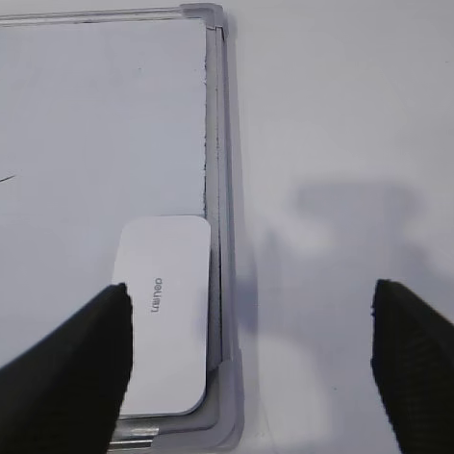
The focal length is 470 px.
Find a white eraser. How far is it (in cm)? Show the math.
Position in the image: (162, 264)
Edges: (156, 415), (162, 217)
Apparent size = sqrt((162 - 156)**2 + (415 - 217)**2) = 198 px
Physical size ~ 12.9 cm
Depth = focal length * physical size / apparent size = 470 * 12.9 / 198 = 30.6 cm
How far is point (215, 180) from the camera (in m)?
0.382
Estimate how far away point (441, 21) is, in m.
0.524
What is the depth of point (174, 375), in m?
0.262
